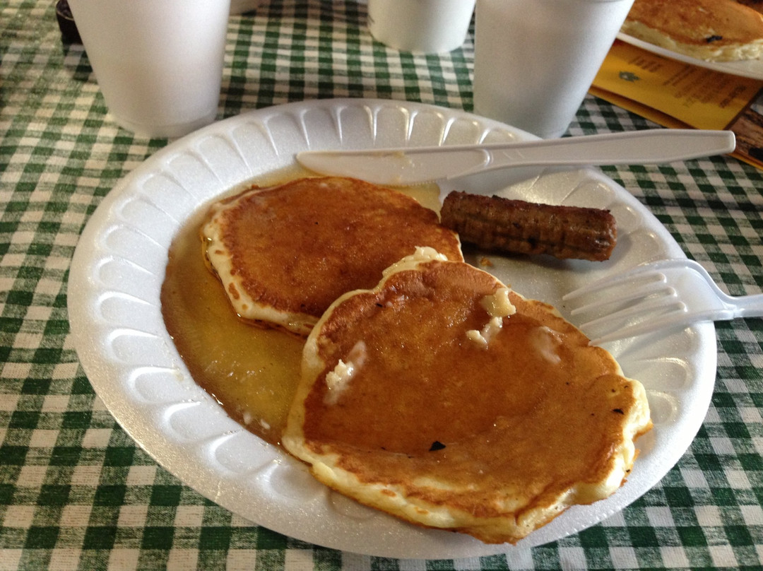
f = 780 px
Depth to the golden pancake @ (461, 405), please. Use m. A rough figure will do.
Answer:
The golden pancake @ (461, 405) sits about 0.26 metres away.
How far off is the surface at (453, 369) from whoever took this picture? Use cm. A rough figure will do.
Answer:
The surface at (453, 369) sits about 27 centimetres away.
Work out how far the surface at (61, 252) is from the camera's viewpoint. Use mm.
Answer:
It's roughly 317 millimetres from the lens.
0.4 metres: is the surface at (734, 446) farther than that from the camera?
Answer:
no
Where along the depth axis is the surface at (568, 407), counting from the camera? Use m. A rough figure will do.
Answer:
I'd say 0.26 metres.
